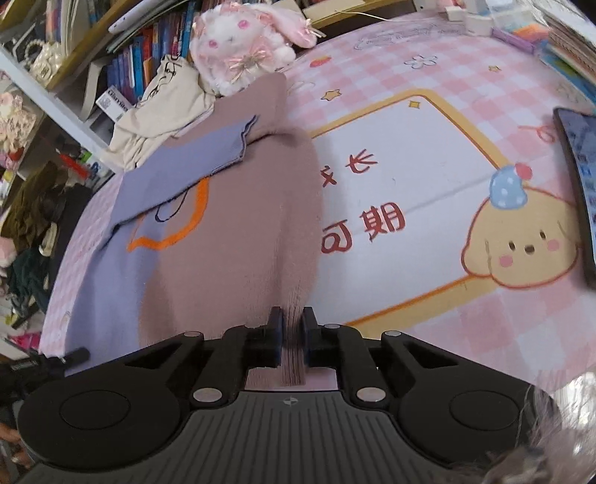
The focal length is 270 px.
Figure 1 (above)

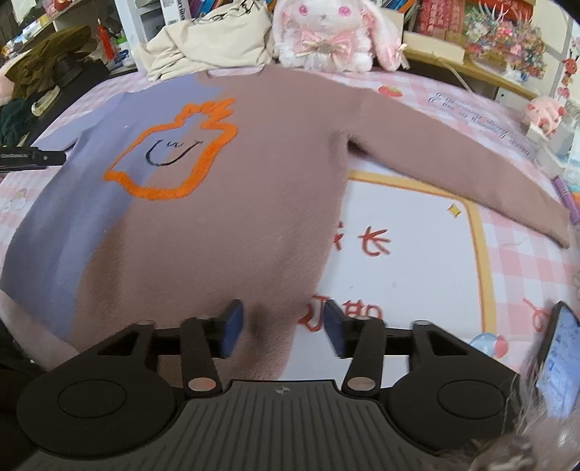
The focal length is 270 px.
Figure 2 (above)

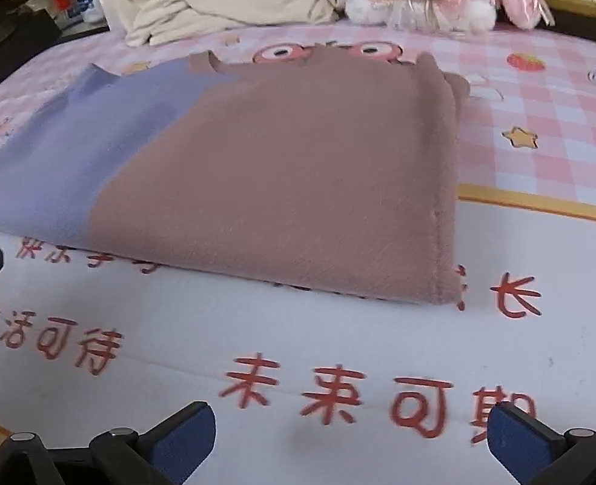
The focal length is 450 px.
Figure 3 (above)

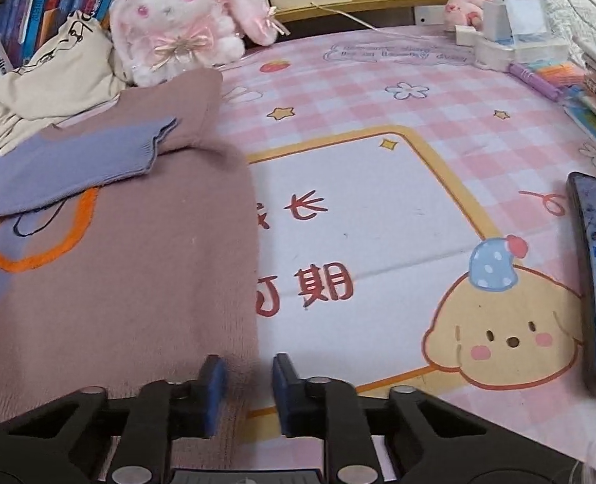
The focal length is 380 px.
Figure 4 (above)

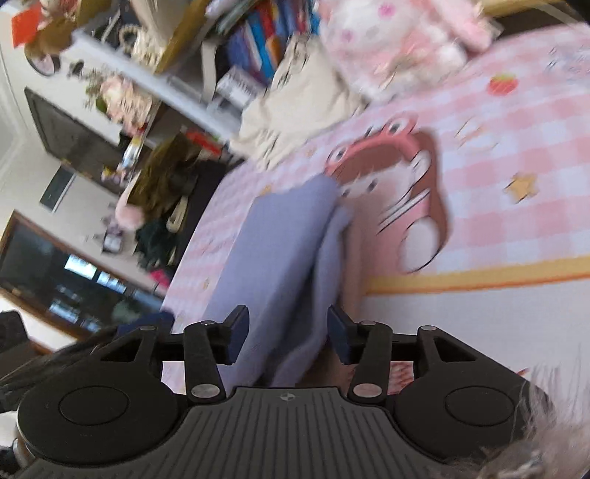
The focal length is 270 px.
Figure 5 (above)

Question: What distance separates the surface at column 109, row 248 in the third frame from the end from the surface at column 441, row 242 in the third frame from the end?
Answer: 7.1 inches.

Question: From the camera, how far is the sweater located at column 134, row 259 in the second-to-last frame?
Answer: 8.7 inches.

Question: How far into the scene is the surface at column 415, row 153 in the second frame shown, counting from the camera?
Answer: 9.8 inches.

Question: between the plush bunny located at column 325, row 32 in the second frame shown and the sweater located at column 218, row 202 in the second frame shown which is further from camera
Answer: The plush bunny.

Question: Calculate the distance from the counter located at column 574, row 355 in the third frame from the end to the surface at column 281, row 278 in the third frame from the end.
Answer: 5.6 inches.

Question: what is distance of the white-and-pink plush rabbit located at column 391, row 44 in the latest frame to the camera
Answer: 9.1 inches.

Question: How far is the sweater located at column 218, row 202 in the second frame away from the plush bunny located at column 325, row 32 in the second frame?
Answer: 12.8 inches.

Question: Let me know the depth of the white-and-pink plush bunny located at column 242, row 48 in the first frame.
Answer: 14.8 inches.

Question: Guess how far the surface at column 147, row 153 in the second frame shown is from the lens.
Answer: 10.8 inches.

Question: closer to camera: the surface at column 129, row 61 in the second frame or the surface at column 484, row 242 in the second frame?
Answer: The surface at column 484, row 242 in the second frame.

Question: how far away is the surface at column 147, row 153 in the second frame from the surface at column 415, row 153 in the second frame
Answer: 11.7 inches.

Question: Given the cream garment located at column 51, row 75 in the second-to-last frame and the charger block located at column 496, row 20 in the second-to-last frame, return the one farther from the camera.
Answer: The cream garment.

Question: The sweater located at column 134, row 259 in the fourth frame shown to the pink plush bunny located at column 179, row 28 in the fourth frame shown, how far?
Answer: 13.7 inches.

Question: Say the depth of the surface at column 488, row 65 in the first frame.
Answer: 7.9 inches.

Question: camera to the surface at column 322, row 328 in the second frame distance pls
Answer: 6.5 inches.

